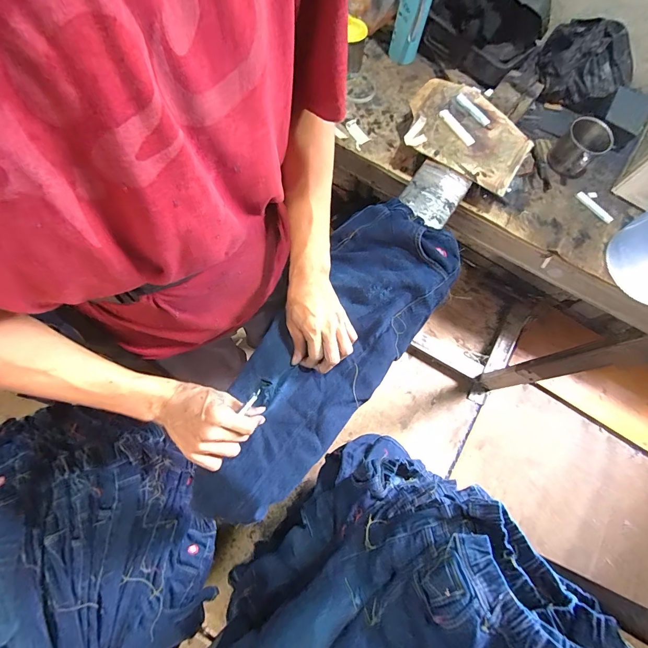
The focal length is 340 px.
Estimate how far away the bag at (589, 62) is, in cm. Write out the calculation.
Edge pixels: (535, 62), (632, 62)
True span ~ 20.6 cm
Apparent span = 632 - 535 = 97 px
Distance from the camera = focal length * true span / apparent span = 340 * 20.6 / 97 = 72.2 cm
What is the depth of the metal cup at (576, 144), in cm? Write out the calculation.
Edge pixels: (604, 122), (555, 172)
True span ~ 14.1 cm
Apparent span = sqrt((604 - 555)**2 + (172 - 122)**2) = 70 px
Distance from the camera = focal length * true span / apparent span = 340 * 14.1 / 70 = 68.5 cm
